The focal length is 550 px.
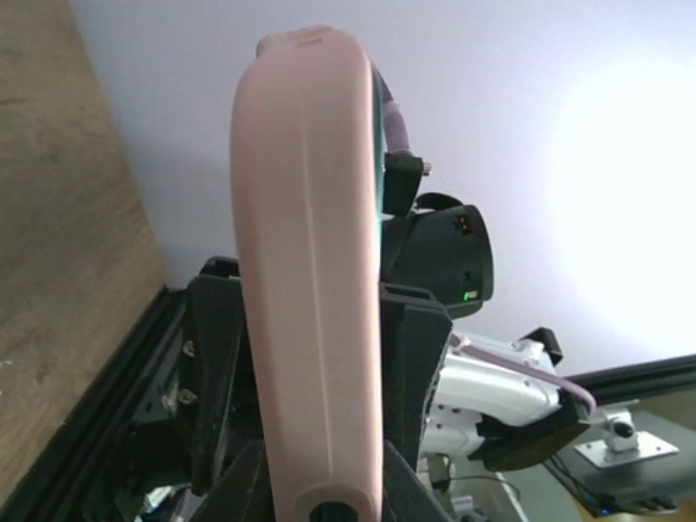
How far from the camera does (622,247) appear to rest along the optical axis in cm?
78.4

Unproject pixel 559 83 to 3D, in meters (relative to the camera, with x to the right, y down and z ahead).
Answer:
(0.261, -0.220, 0.700)

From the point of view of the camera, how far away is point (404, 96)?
0.699 meters

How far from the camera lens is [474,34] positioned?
0.676 metres

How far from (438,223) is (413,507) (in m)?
0.243

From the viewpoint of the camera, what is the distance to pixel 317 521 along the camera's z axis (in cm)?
6.1

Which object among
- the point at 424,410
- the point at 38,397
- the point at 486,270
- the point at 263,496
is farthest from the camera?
the point at 38,397

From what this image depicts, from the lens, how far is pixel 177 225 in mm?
753

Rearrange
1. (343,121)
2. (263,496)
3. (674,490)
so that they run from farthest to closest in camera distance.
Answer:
(674,490)
(263,496)
(343,121)

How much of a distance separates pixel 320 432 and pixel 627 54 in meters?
0.770

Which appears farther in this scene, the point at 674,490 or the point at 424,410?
the point at 674,490

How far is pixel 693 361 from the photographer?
853 mm

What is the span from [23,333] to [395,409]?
1.155ft

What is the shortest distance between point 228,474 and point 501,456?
1.572ft

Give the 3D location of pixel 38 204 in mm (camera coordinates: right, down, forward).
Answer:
(-272, -50, 465)

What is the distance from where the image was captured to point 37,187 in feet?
1.544

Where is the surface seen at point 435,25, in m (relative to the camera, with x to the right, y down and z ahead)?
(0.105, -0.283, 0.672)

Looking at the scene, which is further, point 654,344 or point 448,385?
point 654,344

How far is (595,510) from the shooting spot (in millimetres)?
690

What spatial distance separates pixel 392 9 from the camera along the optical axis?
66.7 cm

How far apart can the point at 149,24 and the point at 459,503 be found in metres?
0.896

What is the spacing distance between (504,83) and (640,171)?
0.725 feet

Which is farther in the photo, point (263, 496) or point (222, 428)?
point (222, 428)
